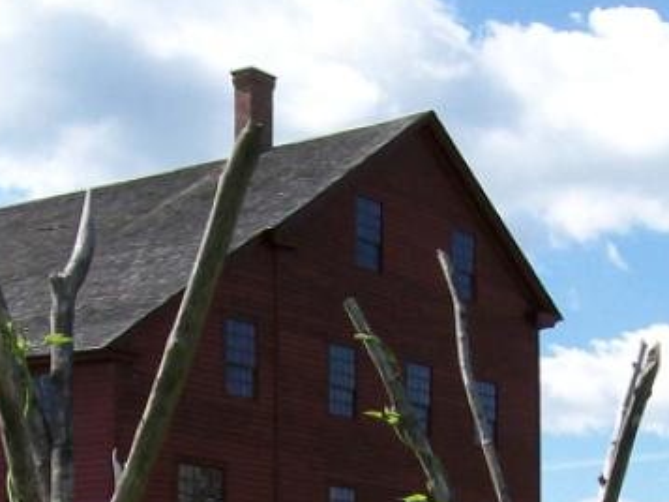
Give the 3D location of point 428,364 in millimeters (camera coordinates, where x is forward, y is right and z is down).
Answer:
(36207, 1668, 2019)

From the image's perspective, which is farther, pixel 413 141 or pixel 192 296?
pixel 413 141

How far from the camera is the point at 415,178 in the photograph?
36.9 metres

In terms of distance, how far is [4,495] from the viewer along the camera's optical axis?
29725 millimetres

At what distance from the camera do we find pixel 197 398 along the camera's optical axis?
3075 cm

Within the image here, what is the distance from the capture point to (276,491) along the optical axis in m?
32.1

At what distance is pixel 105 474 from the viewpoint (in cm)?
2866

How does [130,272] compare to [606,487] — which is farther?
[130,272]

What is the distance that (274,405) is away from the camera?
32.4 m

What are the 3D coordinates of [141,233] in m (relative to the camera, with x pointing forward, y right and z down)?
(34.60, -3.29, -0.30)

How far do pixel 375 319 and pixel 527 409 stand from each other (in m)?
5.29

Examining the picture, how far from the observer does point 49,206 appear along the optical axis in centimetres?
3915

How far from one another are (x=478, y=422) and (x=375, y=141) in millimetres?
25542

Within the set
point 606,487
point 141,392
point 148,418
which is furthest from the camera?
point 141,392

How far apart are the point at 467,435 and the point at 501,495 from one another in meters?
26.7

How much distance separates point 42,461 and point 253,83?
30.0 meters

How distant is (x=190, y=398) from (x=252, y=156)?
24.1 m

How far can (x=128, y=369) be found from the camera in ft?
95.7

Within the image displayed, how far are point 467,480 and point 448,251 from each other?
437 centimetres

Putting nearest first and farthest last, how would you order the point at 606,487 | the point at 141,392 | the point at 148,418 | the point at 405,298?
the point at 148,418, the point at 606,487, the point at 141,392, the point at 405,298

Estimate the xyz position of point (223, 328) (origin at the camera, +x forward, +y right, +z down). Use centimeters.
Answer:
(3166, -172, 121)

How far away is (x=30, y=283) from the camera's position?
33981 millimetres

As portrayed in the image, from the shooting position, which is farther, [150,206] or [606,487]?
[150,206]
